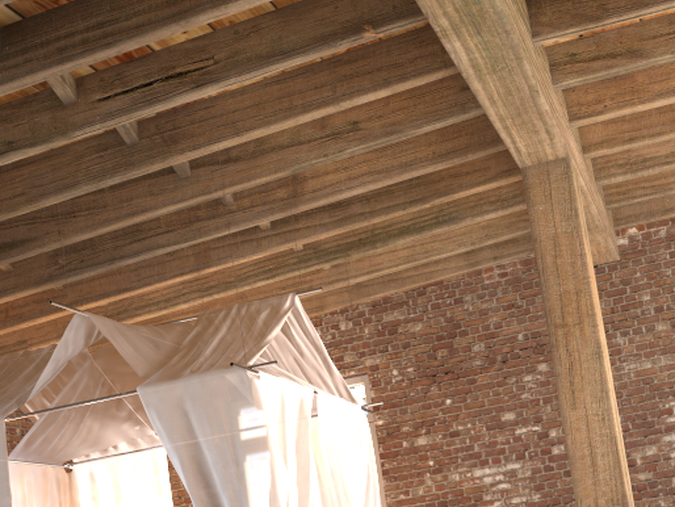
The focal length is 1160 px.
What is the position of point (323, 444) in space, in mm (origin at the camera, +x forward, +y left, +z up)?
(6837, 83, -1129)

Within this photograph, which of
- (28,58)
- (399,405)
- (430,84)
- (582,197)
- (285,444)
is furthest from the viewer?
(399,405)

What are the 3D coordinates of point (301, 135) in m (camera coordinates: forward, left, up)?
(6.79, 0.20, 0.65)

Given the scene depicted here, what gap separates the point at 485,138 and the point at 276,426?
2.18m

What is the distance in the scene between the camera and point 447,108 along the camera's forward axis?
652cm

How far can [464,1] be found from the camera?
15.8 ft

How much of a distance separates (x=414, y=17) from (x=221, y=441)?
228cm

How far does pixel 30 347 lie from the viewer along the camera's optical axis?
9181mm

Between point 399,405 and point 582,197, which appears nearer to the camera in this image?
point 582,197

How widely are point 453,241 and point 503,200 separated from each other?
2.57ft

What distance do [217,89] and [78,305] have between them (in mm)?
3194

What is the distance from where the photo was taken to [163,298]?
8.88m

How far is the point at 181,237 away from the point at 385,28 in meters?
2.62

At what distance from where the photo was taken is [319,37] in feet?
18.2

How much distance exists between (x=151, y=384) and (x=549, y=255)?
2288 mm

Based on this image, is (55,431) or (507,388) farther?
(507,388)

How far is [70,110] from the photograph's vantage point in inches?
233

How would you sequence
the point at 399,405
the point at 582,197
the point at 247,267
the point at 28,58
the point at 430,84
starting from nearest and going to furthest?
the point at 28,58 < the point at 430,84 < the point at 582,197 < the point at 247,267 < the point at 399,405

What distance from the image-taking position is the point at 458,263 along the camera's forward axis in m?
9.39

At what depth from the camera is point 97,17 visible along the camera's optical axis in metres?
5.25

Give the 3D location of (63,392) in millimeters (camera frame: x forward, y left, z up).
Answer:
(7509, 1737, -888)

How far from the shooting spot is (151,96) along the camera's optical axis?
5.77m
